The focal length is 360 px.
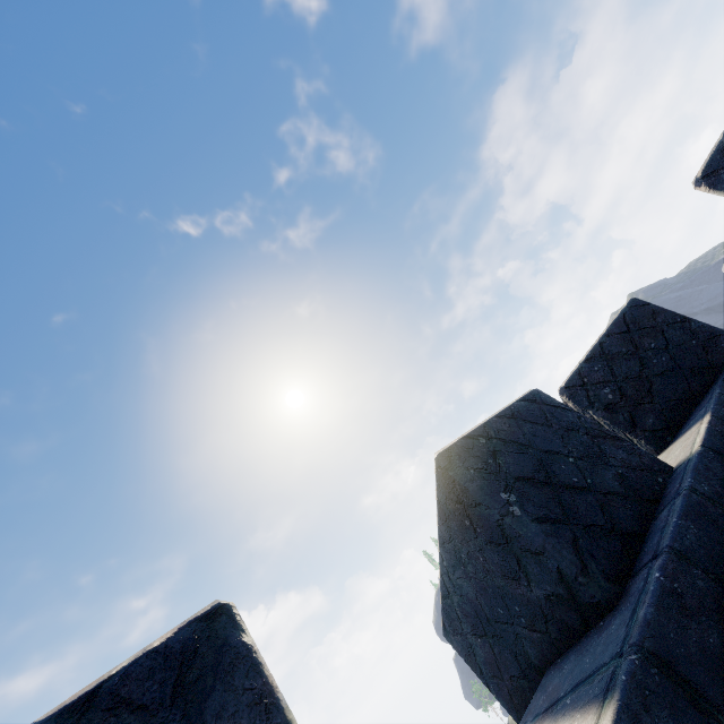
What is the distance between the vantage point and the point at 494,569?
6.25ft

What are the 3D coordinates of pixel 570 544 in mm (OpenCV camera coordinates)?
(972, 851, 1686)

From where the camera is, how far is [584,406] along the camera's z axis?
361 centimetres

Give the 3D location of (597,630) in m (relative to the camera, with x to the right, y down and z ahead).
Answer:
(0.98, 1.11, 1.50)

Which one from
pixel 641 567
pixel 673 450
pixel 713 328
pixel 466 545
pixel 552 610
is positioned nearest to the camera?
pixel 641 567

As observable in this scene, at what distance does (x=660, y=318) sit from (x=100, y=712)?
480cm

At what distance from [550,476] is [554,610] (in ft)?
2.10

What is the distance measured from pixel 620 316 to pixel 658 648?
11.7 feet

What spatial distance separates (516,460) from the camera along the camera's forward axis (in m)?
2.10

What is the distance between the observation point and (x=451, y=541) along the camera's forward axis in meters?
2.09

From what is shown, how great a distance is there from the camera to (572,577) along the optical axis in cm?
160

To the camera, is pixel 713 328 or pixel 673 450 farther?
pixel 713 328

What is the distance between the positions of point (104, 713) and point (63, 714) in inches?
3.8

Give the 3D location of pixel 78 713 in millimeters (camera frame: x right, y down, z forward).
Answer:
(-744, 922, 951)

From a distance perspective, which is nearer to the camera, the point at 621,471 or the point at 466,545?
the point at 466,545

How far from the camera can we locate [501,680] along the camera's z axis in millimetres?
2061

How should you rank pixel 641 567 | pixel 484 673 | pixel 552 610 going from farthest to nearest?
1. pixel 484 673
2. pixel 552 610
3. pixel 641 567

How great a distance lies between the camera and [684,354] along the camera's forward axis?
3451 mm

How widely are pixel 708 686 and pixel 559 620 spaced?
72 centimetres

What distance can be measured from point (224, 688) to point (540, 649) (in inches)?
62.3

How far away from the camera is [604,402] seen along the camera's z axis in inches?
139

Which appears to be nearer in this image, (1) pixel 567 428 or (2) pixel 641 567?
(2) pixel 641 567

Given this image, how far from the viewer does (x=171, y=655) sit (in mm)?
1083
